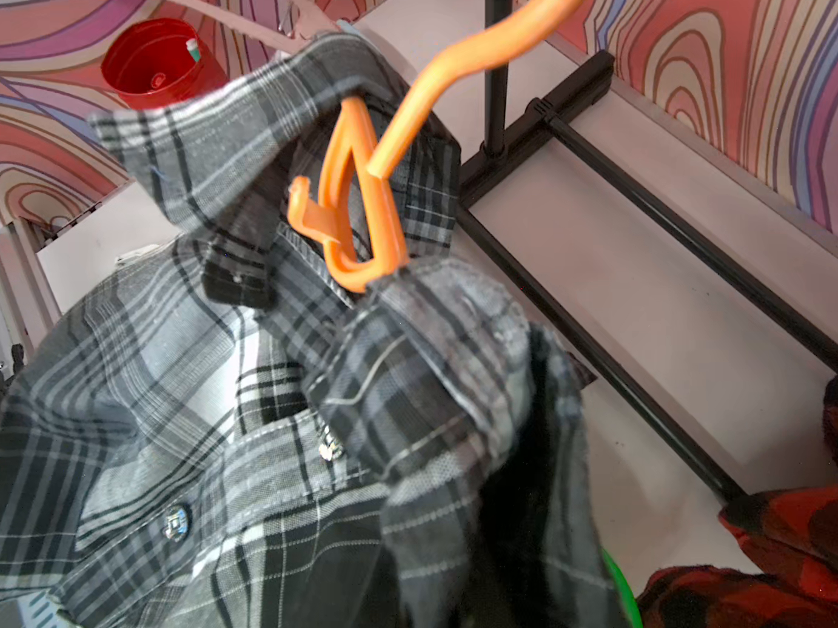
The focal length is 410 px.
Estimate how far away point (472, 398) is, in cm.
7.4
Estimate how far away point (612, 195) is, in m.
0.48
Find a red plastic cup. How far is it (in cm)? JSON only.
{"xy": [151, 71], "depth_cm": 45.5}
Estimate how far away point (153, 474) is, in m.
0.18
